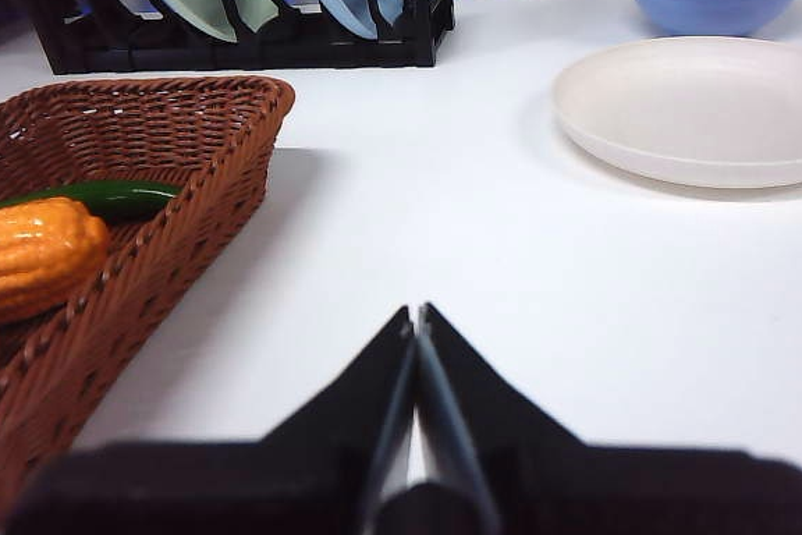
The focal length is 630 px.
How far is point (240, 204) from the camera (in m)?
0.35
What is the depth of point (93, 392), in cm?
25.2
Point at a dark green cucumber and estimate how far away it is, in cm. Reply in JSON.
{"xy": [117, 201], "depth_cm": 34.5}
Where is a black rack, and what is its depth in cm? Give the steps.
Pixel: (107, 38)
Edge pixels: (38, 33), (453, 5)
Size in the image = √((453 - 38)² + (33 - 5)²) = 416 px
Real size ≈ 41.9 cm
Distance from the camera = focal length · real size / size in the image = 630 · 41.9 / 416 = 63.5 cm
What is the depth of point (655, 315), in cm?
27.7
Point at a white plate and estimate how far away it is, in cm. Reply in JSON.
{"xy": [717, 112], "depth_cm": 42.3}
